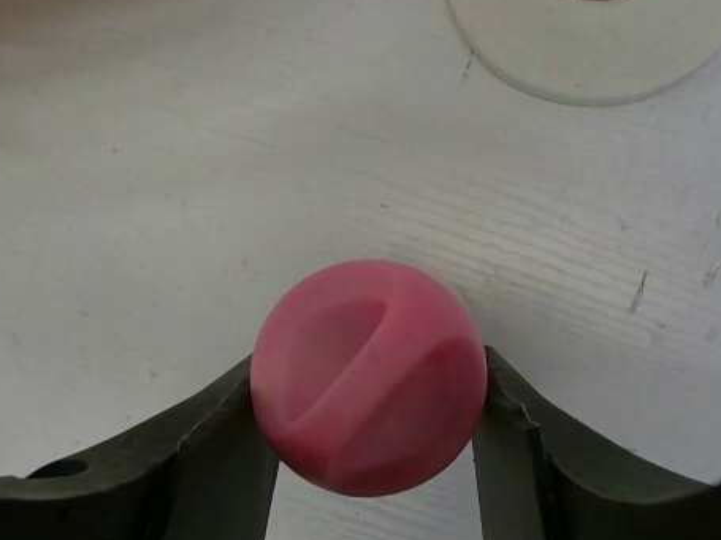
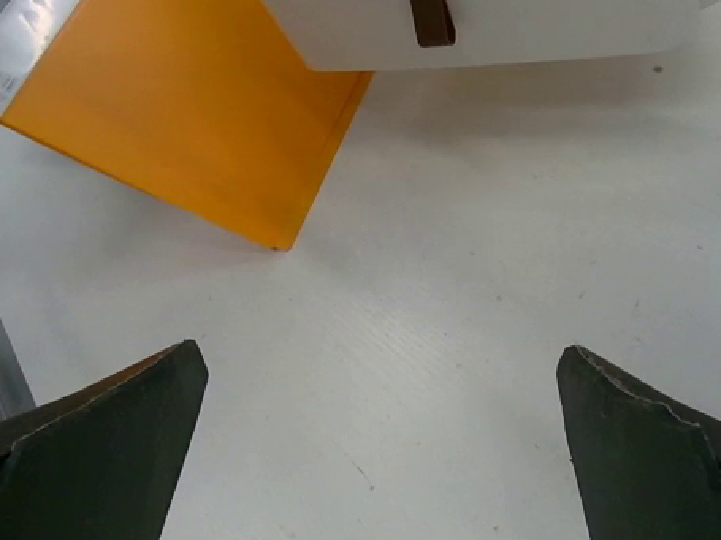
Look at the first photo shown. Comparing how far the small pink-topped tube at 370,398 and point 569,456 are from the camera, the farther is the small pink-topped tube at 370,398.
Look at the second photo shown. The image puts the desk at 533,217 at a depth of 38.7 cm.
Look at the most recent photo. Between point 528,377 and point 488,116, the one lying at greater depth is point 488,116.
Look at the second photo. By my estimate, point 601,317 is 33.0 cm from the camera.
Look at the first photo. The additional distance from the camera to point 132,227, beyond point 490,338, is 3.7 cm.
